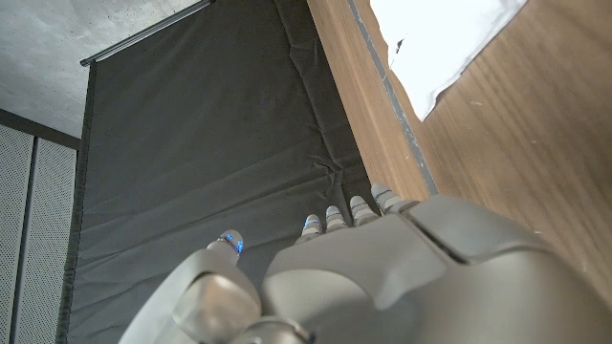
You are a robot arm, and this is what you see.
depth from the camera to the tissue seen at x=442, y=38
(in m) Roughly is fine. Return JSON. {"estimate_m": 0.15}
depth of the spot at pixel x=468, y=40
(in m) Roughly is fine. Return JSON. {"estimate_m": 0.13}
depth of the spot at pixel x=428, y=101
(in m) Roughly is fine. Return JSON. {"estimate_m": 0.19}
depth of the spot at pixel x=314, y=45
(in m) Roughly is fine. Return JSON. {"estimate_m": 0.66}
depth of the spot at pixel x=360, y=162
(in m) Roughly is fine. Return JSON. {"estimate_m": 0.52}
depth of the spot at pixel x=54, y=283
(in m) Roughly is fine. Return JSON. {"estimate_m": 0.61}
